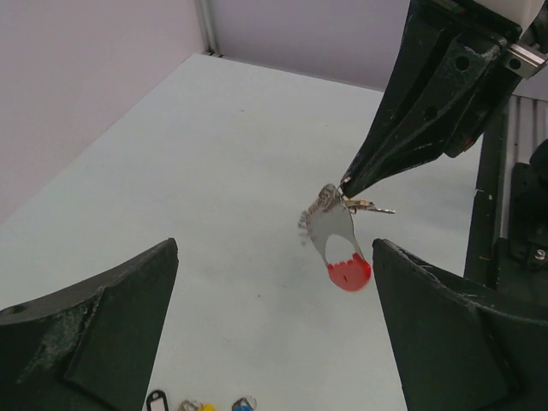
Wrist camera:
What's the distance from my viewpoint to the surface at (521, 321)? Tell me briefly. Looks like 63 millimetres.
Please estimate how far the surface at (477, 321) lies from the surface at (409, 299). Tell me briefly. Roughly 36 millimetres in a straight line.
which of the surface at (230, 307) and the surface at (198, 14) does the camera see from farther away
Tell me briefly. It's the surface at (198, 14).
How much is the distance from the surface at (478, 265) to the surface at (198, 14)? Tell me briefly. ~815 millimetres
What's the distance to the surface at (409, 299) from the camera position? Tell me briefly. It's 107 millimetres away.
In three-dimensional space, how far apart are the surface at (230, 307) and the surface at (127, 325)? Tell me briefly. Looks like 364 millimetres.
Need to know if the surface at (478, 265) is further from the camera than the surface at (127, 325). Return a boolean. true
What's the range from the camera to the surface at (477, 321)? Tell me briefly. Its depth is about 71 millimetres.
